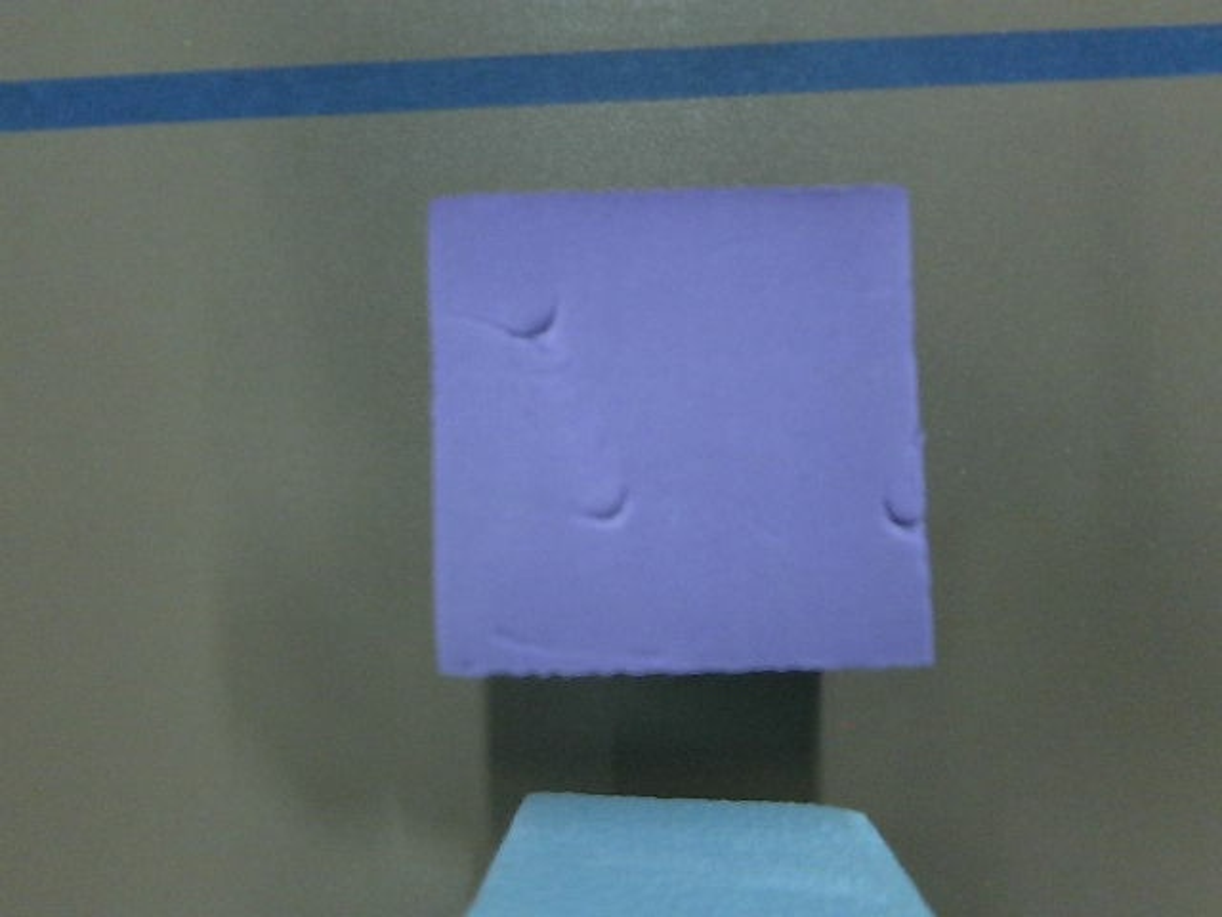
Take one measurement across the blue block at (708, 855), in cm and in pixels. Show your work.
Physical size ≈ 5.6 cm
Edges: (497, 855), (892, 855)
Size in pixels = 892 - 497 = 395 px
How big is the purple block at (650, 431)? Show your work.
Physical size ≈ 6.0 cm
Edges: (433, 436), (918, 427)
Size in pixels = √((918 - 433)² + (436 - 427)²) = 485 px
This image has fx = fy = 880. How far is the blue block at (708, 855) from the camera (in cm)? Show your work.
Depth = focal length · physical size / size in pixels = 880 · 5.6 / 395 = 12.5 cm
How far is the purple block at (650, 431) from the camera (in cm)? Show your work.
Depth = focal length · physical size / size in pixels = 880 · 6.0 / 485 = 10.9 cm
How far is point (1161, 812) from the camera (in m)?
0.166
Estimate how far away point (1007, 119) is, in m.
0.171
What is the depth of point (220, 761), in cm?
16.9
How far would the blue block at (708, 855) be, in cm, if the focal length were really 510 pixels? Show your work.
Depth = focal length · physical size / size in pixels = 510 · 5.6 / 395 = 7.2 cm
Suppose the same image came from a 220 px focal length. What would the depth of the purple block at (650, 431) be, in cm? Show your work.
Depth = focal length · physical size / size in pixels = 220 · 6.0 / 485 = 2.7 cm
